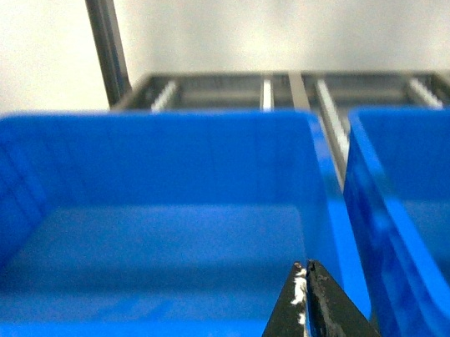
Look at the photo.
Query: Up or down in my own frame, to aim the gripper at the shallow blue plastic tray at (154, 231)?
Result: down
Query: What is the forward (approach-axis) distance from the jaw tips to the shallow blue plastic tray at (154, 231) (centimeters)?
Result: 32.3
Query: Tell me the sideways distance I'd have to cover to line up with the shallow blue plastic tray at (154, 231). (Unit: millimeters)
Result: left by 181
